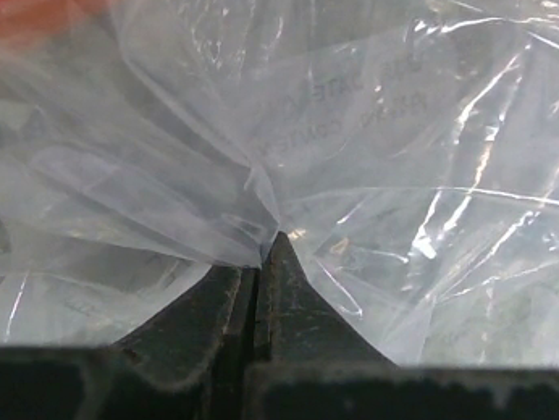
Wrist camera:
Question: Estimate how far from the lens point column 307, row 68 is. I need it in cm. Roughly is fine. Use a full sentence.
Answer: Along the camera's viewing axis, point column 307, row 68 is 14 centimetres out.

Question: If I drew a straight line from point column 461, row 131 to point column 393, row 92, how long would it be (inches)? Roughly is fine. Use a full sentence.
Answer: The estimated distance from point column 393, row 92 to point column 461, row 131 is 1 inch.

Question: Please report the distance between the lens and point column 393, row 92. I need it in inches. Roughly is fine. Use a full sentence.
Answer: Point column 393, row 92 has a depth from the camera of 6 inches.

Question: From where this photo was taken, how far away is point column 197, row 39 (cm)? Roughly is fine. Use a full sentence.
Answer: The range from the camera to point column 197, row 39 is 12 centimetres.

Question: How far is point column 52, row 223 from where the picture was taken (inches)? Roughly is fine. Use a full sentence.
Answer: From the lens, point column 52, row 223 is about 5 inches away.

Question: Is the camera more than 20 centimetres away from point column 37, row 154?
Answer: no

